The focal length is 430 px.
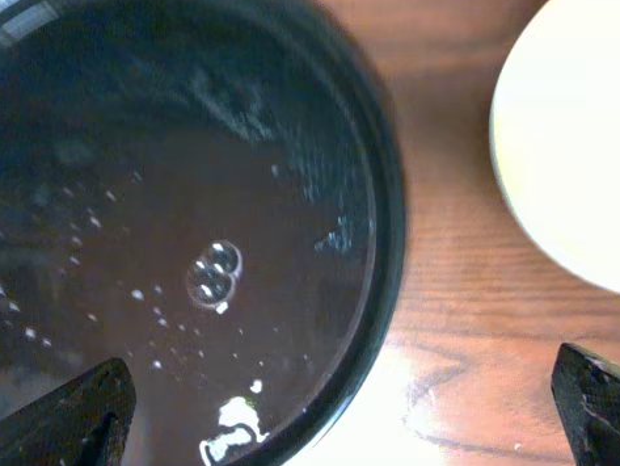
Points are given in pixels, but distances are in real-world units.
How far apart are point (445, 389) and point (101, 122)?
11.12 inches

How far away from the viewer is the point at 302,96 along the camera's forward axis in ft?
0.89

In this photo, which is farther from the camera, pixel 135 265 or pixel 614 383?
pixel 135 265

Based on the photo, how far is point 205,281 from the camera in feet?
0.91

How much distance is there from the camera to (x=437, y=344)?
255mm

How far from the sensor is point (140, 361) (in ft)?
0.92

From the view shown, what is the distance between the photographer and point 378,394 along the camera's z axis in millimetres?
260

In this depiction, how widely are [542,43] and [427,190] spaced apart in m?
0.10

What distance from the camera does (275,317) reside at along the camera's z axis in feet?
0.88

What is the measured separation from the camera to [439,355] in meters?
0.26

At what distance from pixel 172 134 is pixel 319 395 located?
19.2cm

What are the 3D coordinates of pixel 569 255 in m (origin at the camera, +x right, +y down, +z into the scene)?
(0.143, 0.012, 0.226)

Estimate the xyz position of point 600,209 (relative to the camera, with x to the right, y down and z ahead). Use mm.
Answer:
(171, -14, 240)

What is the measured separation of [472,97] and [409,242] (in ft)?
0.32

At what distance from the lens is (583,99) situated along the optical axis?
0.24 metres

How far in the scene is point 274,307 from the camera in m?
0.27

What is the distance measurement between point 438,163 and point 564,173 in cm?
7.3

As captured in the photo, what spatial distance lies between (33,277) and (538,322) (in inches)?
12.90

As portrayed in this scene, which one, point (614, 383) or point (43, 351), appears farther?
point (43, 351)

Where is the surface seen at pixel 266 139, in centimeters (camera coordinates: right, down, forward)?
(-2.7, -6.0, 27.4)
